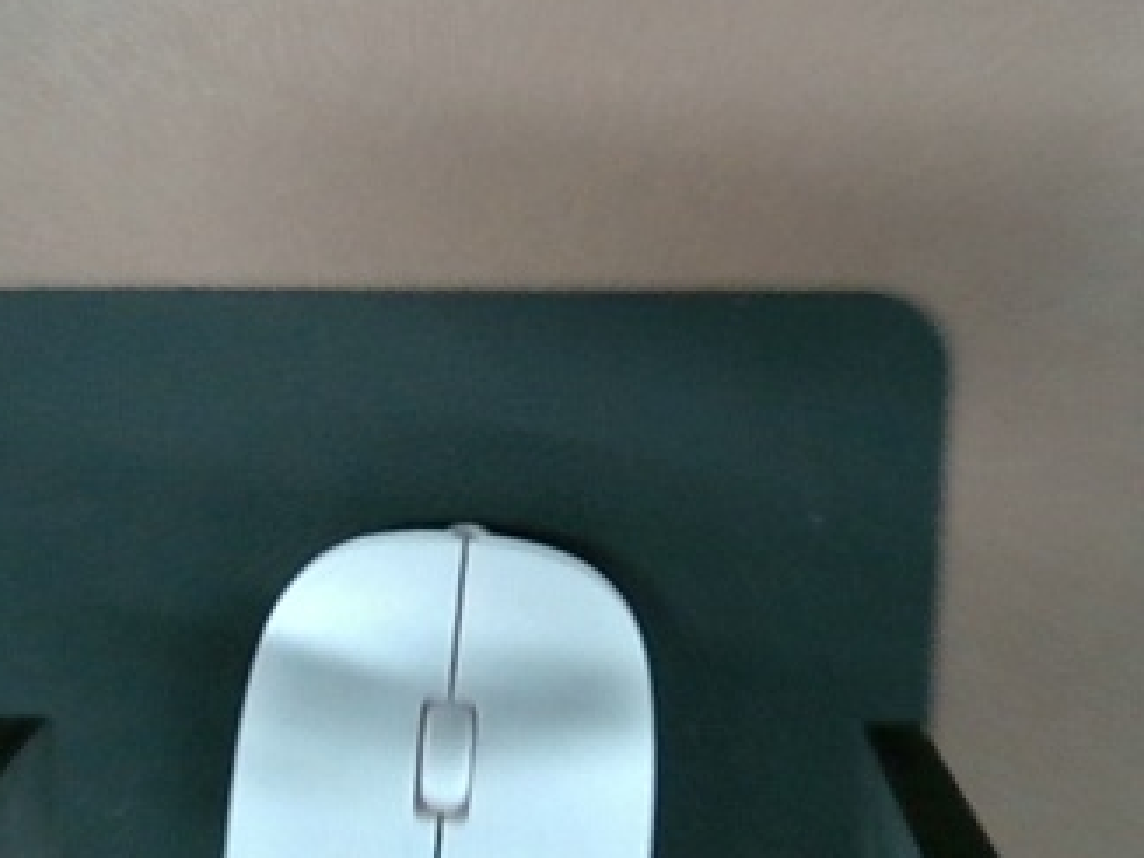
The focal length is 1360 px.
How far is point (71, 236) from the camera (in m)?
0.19
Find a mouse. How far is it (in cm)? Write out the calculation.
Pixel: (446, 709)
Opposite edges: (228, 810), (654, 835)
Size in the image = √((654 - 228)² + (835 - 810)²) = 427 px
Actual size ≈ 5.9 cm
Distance from the camera = focal length · actual size / size in the image = 1360 · 5.9 / 427 = 18.8 cm
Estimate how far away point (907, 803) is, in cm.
13.1
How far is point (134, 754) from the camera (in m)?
0.21
